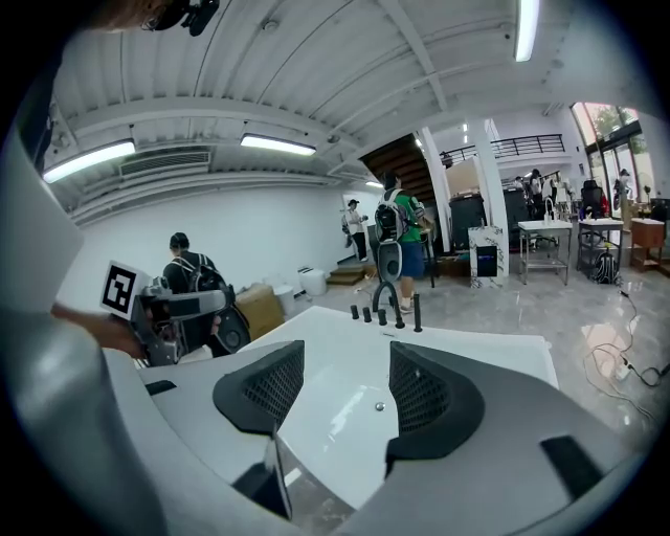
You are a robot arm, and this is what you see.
Is it the point at (421,310) or the point at (266,238) that's farther from the camera? Reply in plain English.
The point at (266,238) is deeper.
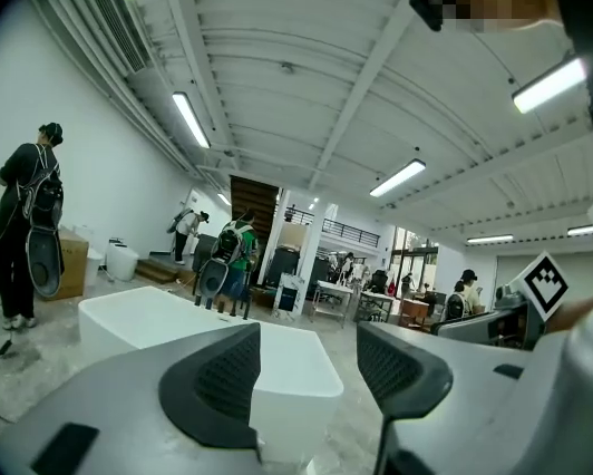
Is it the point at (289,129) or the point at (407,138) that's farther from the camera? Reply in plain English.
The point at (289,129) is deeper.
